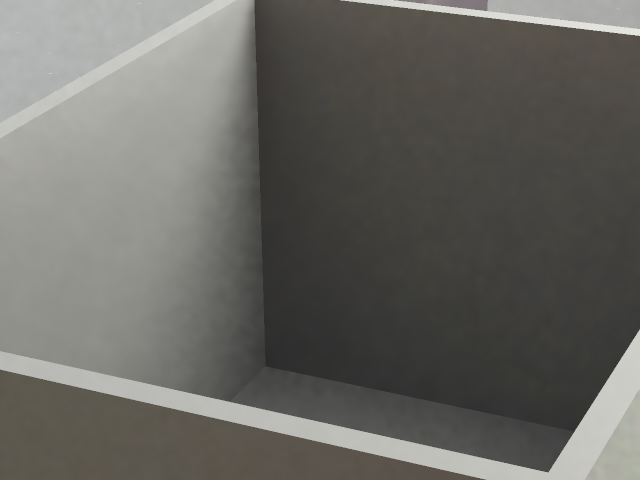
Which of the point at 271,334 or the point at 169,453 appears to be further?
the point at 271,334

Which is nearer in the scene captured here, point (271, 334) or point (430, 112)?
point (430, 112)

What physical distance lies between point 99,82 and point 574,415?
0.312 metres

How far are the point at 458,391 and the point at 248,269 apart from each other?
0.129 metres

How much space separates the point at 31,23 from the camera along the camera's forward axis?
377.0 centimetres

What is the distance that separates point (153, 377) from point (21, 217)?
6.22 inches

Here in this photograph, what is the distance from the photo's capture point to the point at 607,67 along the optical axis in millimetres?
831

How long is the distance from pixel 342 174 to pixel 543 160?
0.111m

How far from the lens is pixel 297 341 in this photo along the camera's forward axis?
3.179 feet

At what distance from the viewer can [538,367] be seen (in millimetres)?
910

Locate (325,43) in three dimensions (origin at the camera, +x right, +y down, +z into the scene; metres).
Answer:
(0.003, -0.099, 0.890)

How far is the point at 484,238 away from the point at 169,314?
16.4cm

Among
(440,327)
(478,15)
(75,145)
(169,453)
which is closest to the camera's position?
(169,453)

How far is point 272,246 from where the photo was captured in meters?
0.952

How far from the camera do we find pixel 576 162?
2.809 ft

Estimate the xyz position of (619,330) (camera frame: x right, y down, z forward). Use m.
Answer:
(0.150, 0.045, 0.882)

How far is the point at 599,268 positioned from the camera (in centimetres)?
87.3

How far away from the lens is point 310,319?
0.960 meters

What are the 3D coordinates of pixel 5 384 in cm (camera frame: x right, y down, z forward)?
(-9.5, 4.4, 53.2)

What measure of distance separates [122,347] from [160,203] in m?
0.071

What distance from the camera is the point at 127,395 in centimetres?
51.5

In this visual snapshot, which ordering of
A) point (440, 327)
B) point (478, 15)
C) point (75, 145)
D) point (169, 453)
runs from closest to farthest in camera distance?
point (169, 453) → point (75, 145) → point (478, 15) → point (440, 327)
